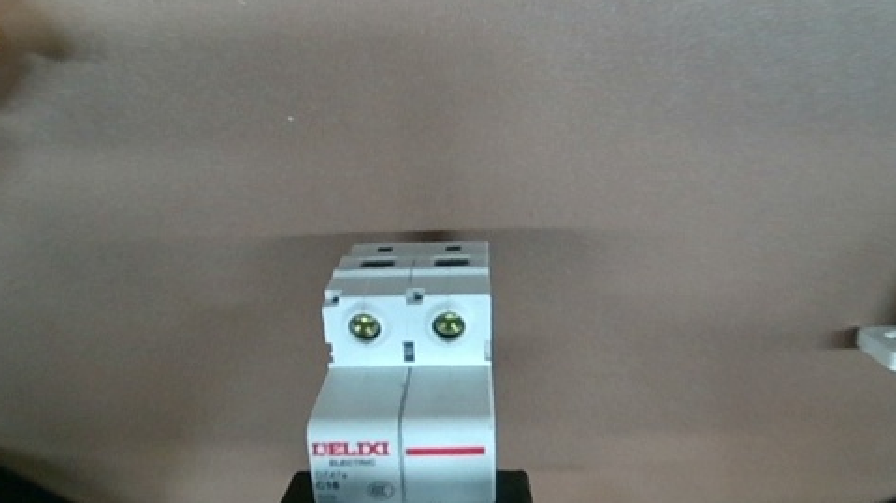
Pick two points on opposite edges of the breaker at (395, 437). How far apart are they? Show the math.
True size ≈ 3.5 cm
Edge pixels: (307, 438), (494, 436)
Size in pixels = √((494 − 307)² + (438 − 436)²) = 187 px
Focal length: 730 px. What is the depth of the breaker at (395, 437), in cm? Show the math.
Distance from the camera = focal length × true size ÷ size in pixels = 730 × 3.5 ÷ 187 = 13.7 cm
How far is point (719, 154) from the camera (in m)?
0.202
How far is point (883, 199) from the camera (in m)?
0.206
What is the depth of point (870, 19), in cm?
19.1
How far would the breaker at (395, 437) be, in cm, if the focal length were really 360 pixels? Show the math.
Distance from the camera = focal length × true size ÷ size in pixels = 360 × 3.5 ÷ 187 = 6.7 cm
